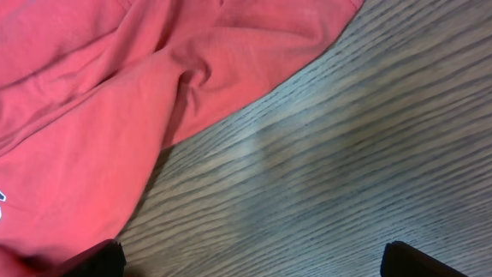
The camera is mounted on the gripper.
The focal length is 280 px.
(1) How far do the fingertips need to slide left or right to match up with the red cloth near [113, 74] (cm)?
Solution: left: 11.1
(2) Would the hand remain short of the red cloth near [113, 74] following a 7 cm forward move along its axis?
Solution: Yes
